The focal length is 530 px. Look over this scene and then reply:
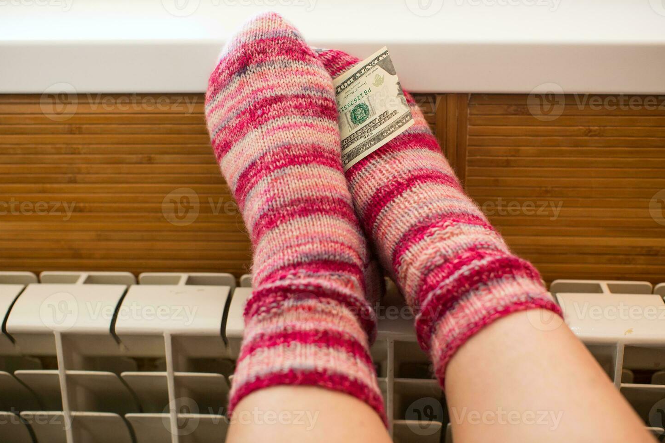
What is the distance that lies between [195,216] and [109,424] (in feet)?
0.83

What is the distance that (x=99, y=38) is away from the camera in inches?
23.4

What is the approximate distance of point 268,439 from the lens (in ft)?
1.22

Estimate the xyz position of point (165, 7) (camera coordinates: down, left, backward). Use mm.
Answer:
(-279, 218, -697)

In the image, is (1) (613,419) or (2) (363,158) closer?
(1) (613,419)

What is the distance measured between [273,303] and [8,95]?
0.42 m

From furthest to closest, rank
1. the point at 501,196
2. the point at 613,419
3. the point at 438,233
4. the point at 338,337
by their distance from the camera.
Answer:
the point at 501,196 → the point at 438,233 → the point at 338,337 → the point at 613,419

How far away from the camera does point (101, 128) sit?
621mm

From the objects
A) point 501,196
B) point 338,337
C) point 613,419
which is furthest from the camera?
point 501,196

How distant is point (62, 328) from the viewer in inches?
21.7

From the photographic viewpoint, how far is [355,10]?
681 mm

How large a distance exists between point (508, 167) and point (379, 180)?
0.48 feet

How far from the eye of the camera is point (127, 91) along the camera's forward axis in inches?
23.4

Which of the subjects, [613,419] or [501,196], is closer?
[613,419]

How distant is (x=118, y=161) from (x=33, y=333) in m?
0.21

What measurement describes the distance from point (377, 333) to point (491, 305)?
0.13 metres

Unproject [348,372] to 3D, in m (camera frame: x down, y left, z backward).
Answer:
(0.12, -0.01, -0.41)

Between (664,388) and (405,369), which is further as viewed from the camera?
(405,369)

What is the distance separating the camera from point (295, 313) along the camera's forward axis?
44 centimetres

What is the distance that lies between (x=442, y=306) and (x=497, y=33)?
317mm

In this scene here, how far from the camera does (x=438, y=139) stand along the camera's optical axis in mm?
628

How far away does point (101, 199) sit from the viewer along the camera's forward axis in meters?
0.65

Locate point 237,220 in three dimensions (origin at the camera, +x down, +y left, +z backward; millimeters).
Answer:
(-1, 118, -663)
